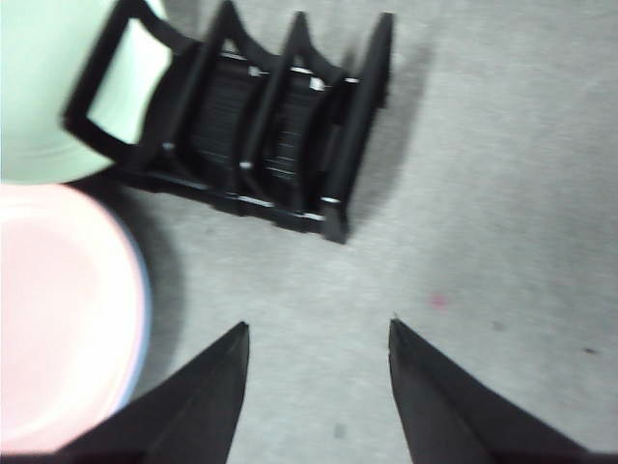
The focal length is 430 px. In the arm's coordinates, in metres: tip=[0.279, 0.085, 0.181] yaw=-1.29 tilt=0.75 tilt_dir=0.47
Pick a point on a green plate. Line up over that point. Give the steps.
Green plate: at (48, 96)
Going straight down, the gripper lands at: (357, 368)
Error right in the picture ≈ -0.205 m
Error up in the picture ≈ 0.176 m
Picture right, in the arm's axes = (cos(yaw), sin(yaw)) = (cos(-1.29), sin(-1.29)) = (0.277, -0.961)
Picture up, in the arm's axes = (-sin(yaw), cos(yaw)) = (0.961, 0.277)
Move = error right * picture right + error up * picture up = -0.205 * (0.277, -0.961) + 0.176 * (0.961, 0.277) = (0.112, 0.246) m
Goal = tip + move = (0.279, 0.085) + (0.112, 0.246) = (0.391, 0.331) m
Length of the move = sqrt(0.112^2 + 0.246^2) = 0.270 m
Already lined up (within 0.02 m)? 0.270 >= 0.02, so no
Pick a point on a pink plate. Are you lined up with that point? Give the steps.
Pink plate: at (58, 309)
Going straight down, the gripper lands at: (357, 368)
Error right in the picture ≈ -0.200 m
Error up in the picture ≈ 0.037 m
Picture right, in the arm's axes = (cos(yaw), sin(yaw)) = (cos(-1.29), sin(-1.29)) = (0.277, -0.961)
Picture up, in the arm's axes = (-sin(yaw), cos(yaw)) = (0.961, 0.277)
Move = error right * picture right + error up * picture up = -0.200 * (0.277, -0.961) + 0.037 * (0.961, 0.277) = (-0.020, 0.202) m
Goal = tip + move = (0.279, 0.085) + (-0.020, 0.202) = (0.259, 0.287) m
Length of the move = sqrt((-0.020)^2 + 0.202^2) = 0.203 m
Lined up (within 0.02 m)? 0.203 >= 0.02, so no
